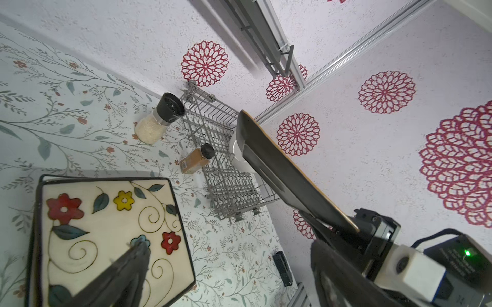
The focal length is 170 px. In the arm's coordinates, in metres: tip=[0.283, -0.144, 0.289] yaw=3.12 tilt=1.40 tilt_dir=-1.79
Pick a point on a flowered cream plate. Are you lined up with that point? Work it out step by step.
Flowered cream plate: pixel (96, 215)
Where the gripper would land, going straight down: below the image
Gap right in the image ≈ -0.024 m
Gap up in the image ≈ 0.107 m
Image right, in the arm's axes = (cos(yaw), sin(yaw)) = (cos(3.12), sin(3.12)) = (-1.000, 0.022)
Image up, in the arm's axes = (-sin(yaw), cos(yaw)) = (-0.022, -1.000)
Move = gap right * image right + gap up * image up = -0.024 * (-1.000, 0.022) + 0.107 * (-0.022, -1.000) = (0.022, -0.108) m
New position = tip + move = (0.283, -0.144) + (0.022, -0.108) = (0.305, -0.252) m
Length of the move = sqrt(0.022^2 + (-0.108)^2) = 0.110 m
Lined up (within 0.02 m)? 0.110 >= 0.02, so no
